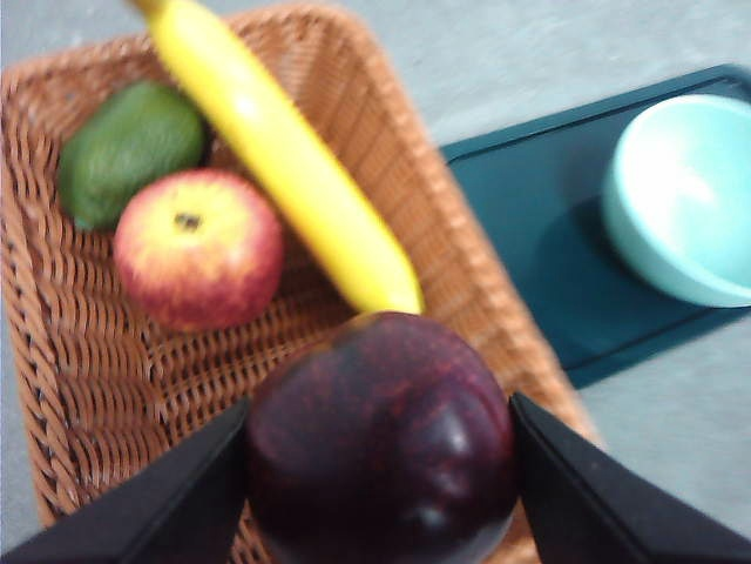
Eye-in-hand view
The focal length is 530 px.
In the camera image, which one lacks the other on its right side: the plum or the green avocado?
Answer:
The plum.
If a reach ended at the plum instead of the green avocado, which way must the arm go to fix it, right or left?
Answer:
Left.
Ignoring the half of the frame that the red-and-yellow apple is missing from, which half remains to look at, left or right?
Answer:
Left.
Splitting the photo into two halves along a vertical line through the gripper, is the banana found in the left or right part?
Answer:
Left.
Which of the image's two halves, left or right, should you print if you want the red-and-yellow apple out of the print?
Answer:
Right.
In a depth image where larger numbers mean farther from the camera, which would have the larger value, the green avocado or the plum?
Answer:
The green avocado.
